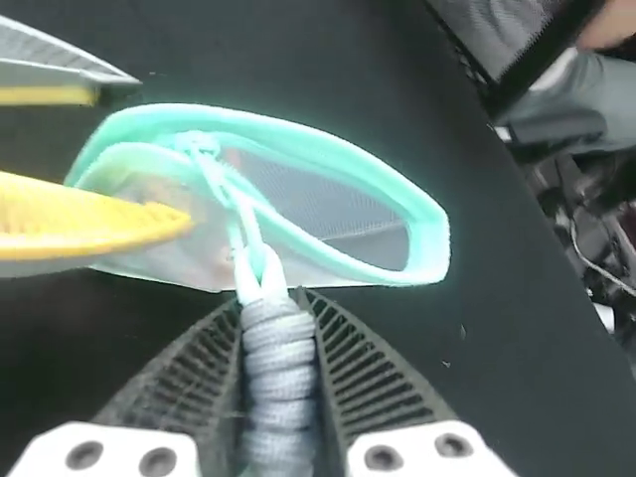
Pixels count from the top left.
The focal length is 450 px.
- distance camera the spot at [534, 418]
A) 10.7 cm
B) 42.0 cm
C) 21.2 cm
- B
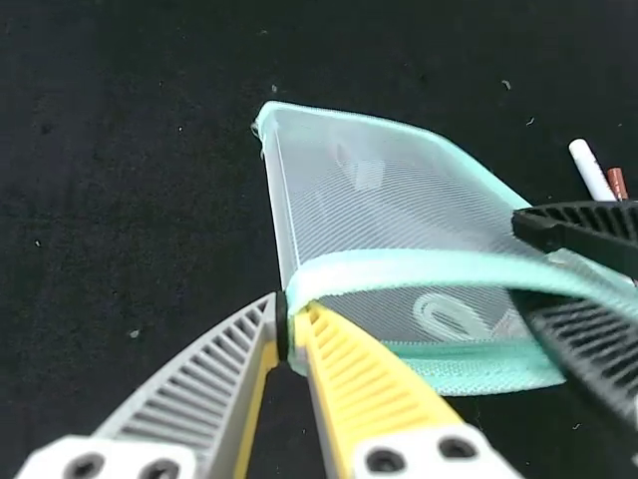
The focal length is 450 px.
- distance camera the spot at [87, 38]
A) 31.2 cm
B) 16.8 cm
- A
